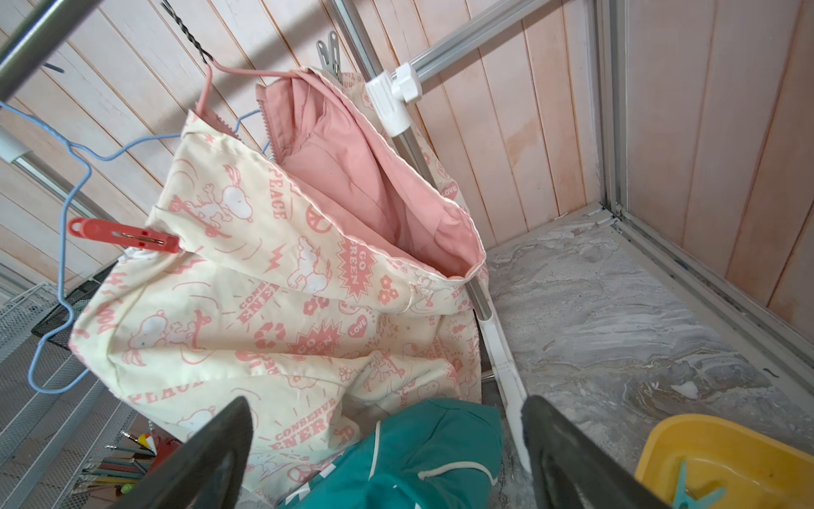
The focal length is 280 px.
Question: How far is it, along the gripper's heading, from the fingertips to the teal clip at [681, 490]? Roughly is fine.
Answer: 4 inches.

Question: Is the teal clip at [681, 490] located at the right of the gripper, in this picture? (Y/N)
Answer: Y.

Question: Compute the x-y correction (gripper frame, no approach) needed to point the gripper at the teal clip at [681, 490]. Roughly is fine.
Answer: Right by 11 inches, then down by 9 inches.

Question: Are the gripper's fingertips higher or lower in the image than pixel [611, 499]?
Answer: Higher.

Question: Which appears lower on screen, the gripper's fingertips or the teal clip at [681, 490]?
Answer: The teal clip at [681, 490].

